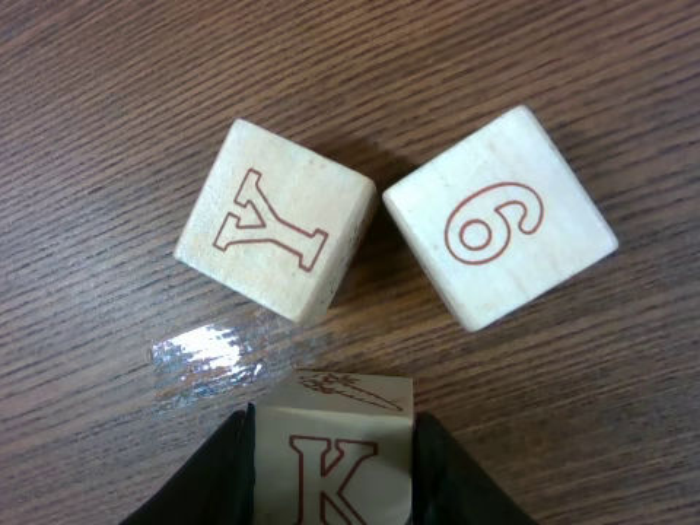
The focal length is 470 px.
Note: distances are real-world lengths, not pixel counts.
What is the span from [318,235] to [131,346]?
0.07m

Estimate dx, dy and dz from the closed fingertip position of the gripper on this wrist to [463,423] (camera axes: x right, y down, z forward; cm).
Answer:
(3.0, 0.4, 1.8)

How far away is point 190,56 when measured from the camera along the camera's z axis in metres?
0.12

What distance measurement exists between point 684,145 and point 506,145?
0.176 feet

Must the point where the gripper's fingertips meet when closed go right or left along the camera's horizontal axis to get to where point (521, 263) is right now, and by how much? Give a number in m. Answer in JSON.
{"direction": "right", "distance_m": 0.033}

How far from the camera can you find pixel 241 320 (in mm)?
120

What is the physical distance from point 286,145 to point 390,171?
3.5 cm

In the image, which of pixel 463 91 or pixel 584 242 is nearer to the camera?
pixel 584 242

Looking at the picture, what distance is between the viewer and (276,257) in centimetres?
8.8

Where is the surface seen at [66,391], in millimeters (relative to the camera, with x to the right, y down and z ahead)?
(-78, 36, 127)

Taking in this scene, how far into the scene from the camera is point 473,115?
11.3 centimetres

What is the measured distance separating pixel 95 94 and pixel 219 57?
37mm

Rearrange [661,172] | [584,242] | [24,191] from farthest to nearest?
[24,191], [661,172], [584,242]

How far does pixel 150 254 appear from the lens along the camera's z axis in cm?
12.4

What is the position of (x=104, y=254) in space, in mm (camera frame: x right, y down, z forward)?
(-67, -2, 126)

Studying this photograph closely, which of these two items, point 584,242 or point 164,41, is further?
point 164,41

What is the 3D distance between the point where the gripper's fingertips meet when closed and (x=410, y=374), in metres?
0.03

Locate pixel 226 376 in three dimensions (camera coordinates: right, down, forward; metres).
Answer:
(-0.032, 0.029, 0.121)

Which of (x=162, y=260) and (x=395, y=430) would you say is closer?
(x=395, y=430)

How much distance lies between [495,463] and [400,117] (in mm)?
85

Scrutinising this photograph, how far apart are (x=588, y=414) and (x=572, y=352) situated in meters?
0.01

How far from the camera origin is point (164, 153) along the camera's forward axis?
123 mm

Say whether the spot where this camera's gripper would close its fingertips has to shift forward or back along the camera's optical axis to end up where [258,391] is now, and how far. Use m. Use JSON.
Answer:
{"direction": "forward", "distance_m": 0.025}

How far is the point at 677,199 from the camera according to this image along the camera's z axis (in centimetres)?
10.7

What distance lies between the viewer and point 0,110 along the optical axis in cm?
13.0

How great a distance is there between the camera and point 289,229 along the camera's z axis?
0.288 feet

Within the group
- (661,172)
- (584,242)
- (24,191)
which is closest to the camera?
(584,242)
